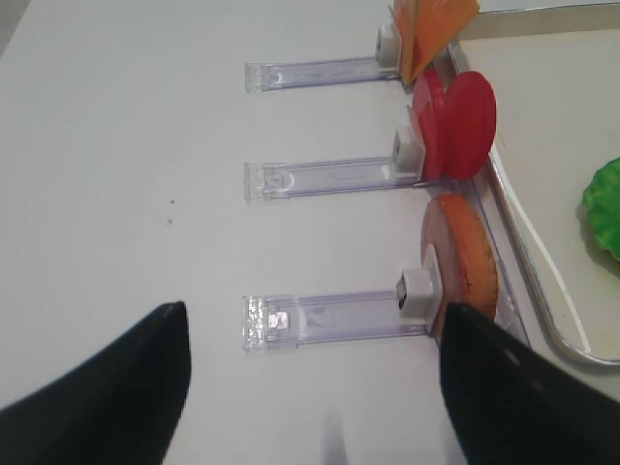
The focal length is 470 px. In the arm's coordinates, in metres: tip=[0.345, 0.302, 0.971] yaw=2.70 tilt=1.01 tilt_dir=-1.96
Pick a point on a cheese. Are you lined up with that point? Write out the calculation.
Cheese: pixel (431, 23)
Going straight down, the gripper lands at: (342, 456)
Gap right in the image ≈ 0.098 m
Gap up in the image ≈ 0.331 m
Image right, in the arm's axes = (cos(yaw), sin(yaw)) = (cos(2.70), sin(2.70)) = (-0.904, 0.427)
Image up, in the arm's axes = (-sin(yaw), cos(yaw)) = (-0.427, -0.904)
Move = gap right × image right + gap up × image up = 0.098 × (-0.904, 0.427) + 0.331 × (-0.427, -0.904) = (-0.230, -0.257) m
New position = tip + move = (0.345, 0.302) + (-0.230, -0.257) = (0.115, 0.045) m
Length of the move = √((-0.230)² + (-0.257)²) = 0.345 m
Lined up (within 0.02 m)? 0.345 ≥ 0.02, so no
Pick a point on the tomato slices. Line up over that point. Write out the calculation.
Tomato slices: pixel (457, 125)
Going straight down, the gripper lands at: (342, 456)
Gap right in the image ≈ 0.096 m
Gap up in the image ≈ 0.201 m
Image right, in the arm's axes = (cos(yaw), sin(yaw)) = (cos(2.70), sin(2.70)) = (-0.904, 0.427)
Image up, in the arm's axes = (-sin(yaw), cos(yaw)) = (-0.427, -0.904)
Move = gap right × image right + gap up × image up = 0.096 × (-0.904, 0.427) + 0.201 × (-0.427, -0.904) = (-0.173, -0.141) m
New position = tip + move = (0.345, 0.302) + (-0.173, -0.141) = (0.172, 0.161) m
Length of the move = √((-0.173)² + (-0.141)²) = 0.223 m
Lined up before the move (within 0.02 m)? 0.223 ≥ 0.02, so no
